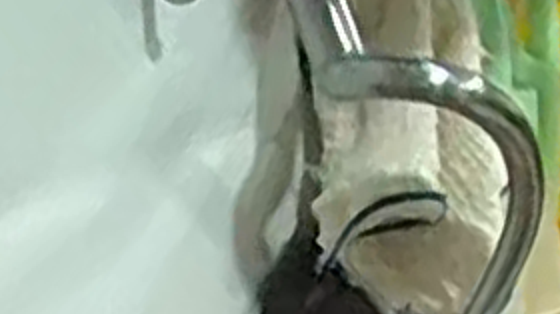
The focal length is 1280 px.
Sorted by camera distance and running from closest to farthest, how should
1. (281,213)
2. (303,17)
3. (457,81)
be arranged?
(457,81) < (303,17) < (281,213)

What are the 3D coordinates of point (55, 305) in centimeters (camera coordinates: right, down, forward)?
(-10.1, 6.7, 59.3)

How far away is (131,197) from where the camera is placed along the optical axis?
60.6 centimetres

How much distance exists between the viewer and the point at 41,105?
540 millimetres

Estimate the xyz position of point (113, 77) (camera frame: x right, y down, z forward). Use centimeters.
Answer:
(-7.3, -3.5, 56.8)

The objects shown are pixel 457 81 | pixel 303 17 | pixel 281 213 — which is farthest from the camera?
pixel 281 213

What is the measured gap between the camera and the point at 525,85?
754 mm

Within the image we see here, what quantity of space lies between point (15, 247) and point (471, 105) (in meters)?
0.205

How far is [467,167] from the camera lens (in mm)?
655

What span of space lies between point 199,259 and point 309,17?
142 mm

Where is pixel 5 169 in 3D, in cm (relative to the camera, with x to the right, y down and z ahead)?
(-11.3, 0.5, 53.9)

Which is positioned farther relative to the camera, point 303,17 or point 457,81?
point 303,17

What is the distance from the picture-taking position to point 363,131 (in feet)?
2.138

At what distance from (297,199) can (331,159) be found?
1.41 inches

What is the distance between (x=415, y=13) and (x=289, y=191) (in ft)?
0.384

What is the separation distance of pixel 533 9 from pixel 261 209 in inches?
8.24

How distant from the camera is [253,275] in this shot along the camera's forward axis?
2.292 feet

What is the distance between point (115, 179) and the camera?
591 mm

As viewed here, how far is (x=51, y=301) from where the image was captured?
1.938ft

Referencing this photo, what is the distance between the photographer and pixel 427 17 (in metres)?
0.650

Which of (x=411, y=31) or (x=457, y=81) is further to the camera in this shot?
(x=411, y=31)

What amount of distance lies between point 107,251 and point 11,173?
8.1cm
